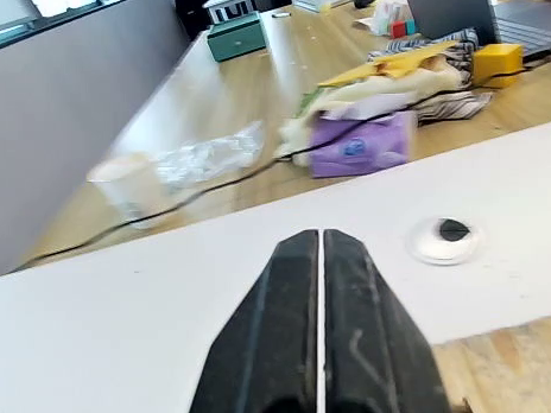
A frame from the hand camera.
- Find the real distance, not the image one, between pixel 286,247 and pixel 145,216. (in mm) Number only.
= 404
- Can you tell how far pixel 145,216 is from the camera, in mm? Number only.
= 452
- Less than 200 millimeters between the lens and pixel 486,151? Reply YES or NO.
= NO.
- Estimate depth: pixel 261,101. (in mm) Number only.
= 648
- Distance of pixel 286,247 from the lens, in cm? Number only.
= 8.0
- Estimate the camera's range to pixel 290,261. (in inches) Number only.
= 3.0
